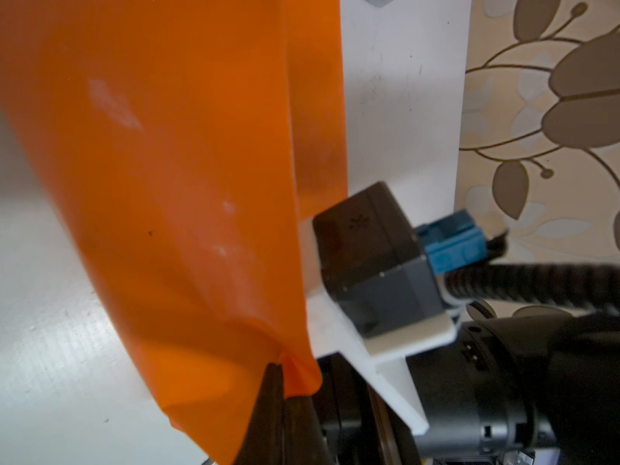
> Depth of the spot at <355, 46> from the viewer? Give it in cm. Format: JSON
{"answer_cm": 28.4}
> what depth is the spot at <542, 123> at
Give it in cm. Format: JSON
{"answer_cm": 49.7}
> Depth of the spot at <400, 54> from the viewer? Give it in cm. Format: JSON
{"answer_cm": 34.5}
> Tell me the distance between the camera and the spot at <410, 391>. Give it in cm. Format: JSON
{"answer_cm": 11.0}
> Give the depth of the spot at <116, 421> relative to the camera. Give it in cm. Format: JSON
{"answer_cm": 17.4}
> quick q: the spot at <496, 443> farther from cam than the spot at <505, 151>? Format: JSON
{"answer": false}
